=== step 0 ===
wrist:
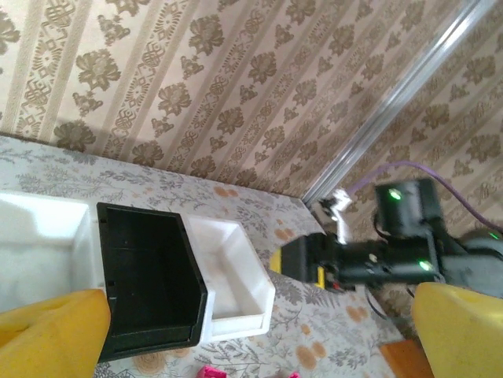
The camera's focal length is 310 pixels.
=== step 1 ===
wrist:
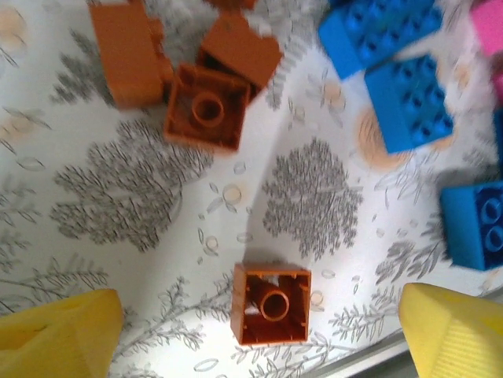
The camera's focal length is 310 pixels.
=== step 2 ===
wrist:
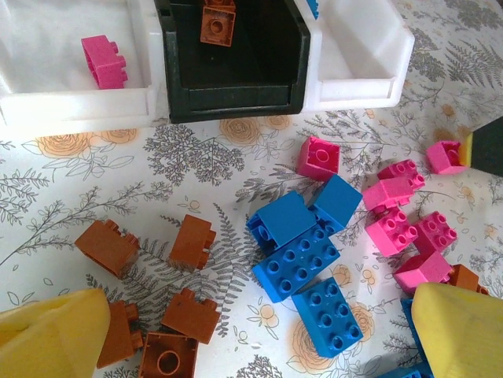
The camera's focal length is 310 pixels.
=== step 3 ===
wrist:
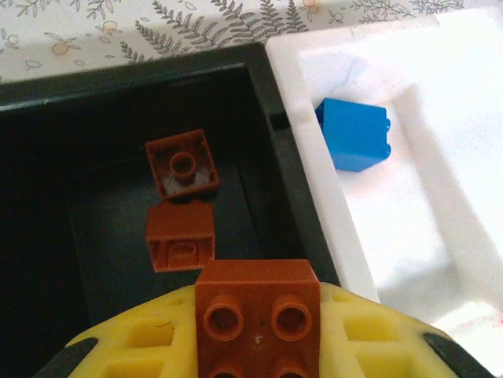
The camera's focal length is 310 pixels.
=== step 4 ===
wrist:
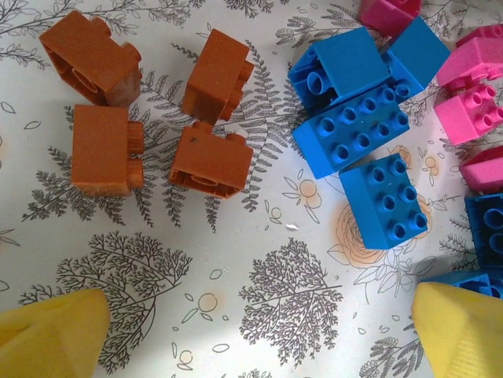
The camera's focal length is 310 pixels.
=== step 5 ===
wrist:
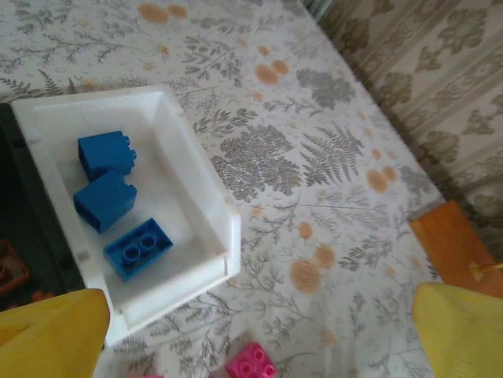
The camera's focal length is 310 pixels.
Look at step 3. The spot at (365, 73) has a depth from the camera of 15.8 cm.
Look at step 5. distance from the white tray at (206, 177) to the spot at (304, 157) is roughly 20.6 cm
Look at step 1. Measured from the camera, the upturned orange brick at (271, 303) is 14.3 cm away.
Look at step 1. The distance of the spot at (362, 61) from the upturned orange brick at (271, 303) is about 12.8 cm.
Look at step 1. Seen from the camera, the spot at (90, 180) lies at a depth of 13.5 cm.
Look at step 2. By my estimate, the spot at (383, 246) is 27.3 cm from the camera.
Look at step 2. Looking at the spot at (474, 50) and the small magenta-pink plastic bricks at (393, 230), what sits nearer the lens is the small magenta-pink plastic bricks at (393, 230).
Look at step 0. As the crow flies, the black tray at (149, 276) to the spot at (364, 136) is 72.7 cm.
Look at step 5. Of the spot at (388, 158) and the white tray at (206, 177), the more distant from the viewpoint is the spot at (388, 158).
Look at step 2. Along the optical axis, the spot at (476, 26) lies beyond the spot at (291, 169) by 22.9 cm.
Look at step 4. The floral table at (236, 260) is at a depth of 15.7 cm.
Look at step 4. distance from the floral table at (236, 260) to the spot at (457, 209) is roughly 16.1 cm
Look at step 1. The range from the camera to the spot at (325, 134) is 16.9 cm.
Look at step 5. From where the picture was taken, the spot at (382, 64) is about 60.6 cm away.
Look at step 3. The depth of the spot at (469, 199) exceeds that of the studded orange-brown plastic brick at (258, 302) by 10.8 cm.
